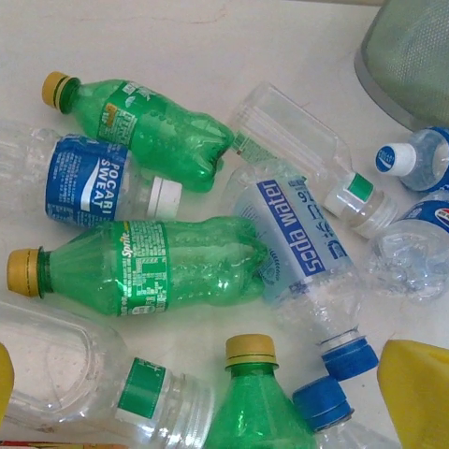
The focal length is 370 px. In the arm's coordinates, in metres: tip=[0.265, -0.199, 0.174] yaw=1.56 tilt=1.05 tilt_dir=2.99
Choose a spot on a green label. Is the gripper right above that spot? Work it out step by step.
Green label: at (141, 240)
Going straight down, the gripper lands at: (143, 411)
Offset right in the image ~ -0.009 m
Offset up in the image ~ 0.089 m
Image right, in the arm's axes = (cos(yaw), sin(yaw)) = (cos(1.56), sin(1.56)) = (0.011, 1.000)
Image up, in the arm's axes = (-sin(yaw), cos(yaw)) = (-1.000, 0.011)
Move = offset right * image right + offset up * image up = -0.009 * (0.011, 1.000) + 0.089 * (-1.000, 0.011) = (-0.089, -0.008) m
New position = tip + move = (0.265, -0.199) + (-0.089, -0.008) = (0.176, -0.207) m
Length of the move = sqrt((-0.089)**2 + (-0.008)**2) = 0.089 m
Lined up (within 0.02 m)? 0.089 >= 0.02, so no
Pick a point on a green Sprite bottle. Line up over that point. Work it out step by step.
Green Sprite bottle: at (123, 267)
Going straight down, the gripper lands at: (143, 411)
Offset right in the image ~ -0.018 m
Offset up in the image ~ 0.073 m
Image right, in the arm's axes = (cos(yaw), sin(yaw)) = (cos(1.56), sin(1.56)) = (0.011, 1.000)
Image up, in the arm's axes = (-sin(yaw), cos(yaw)) = (-1.000, 0.011)
Move = offset right * image right + offset up * image up = -0.018 * (0.011, 1.000) + 0.073 * (-1.000, 0.011) = (-0.073, -0.017) m
New position = tip + move = (0.265, -0.199) + (-0.073, -0.017) = (0.192, -0.216) m
Length of the move = sqrt((-0.073)**2 + (-0.017)**2) = 0.075 m
Already lined up (within 0.02 m)? 0.075 >= 0.02, so no
